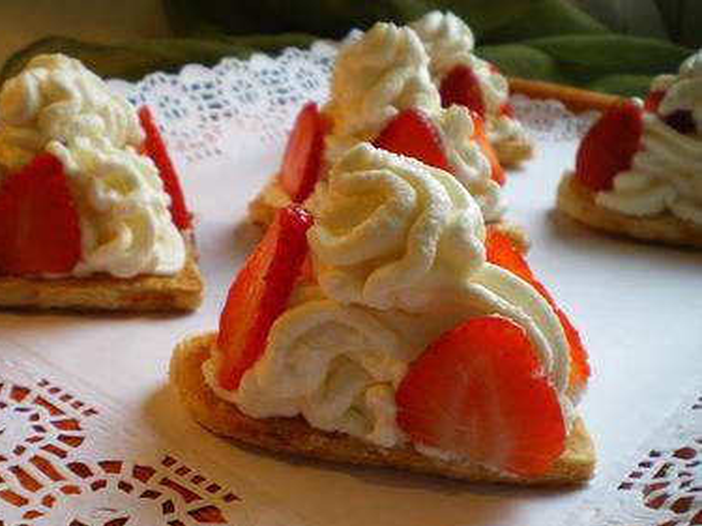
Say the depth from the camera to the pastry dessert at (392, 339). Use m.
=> 0.299 metres
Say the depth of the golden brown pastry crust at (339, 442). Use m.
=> 0.309 metres
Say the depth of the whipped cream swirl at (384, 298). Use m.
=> 0.295 metres
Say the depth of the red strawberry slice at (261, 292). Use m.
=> 0.307 metres
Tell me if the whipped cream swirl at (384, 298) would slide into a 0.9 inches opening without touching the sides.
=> no
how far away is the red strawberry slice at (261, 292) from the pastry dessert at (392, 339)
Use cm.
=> 2.5 centimetres
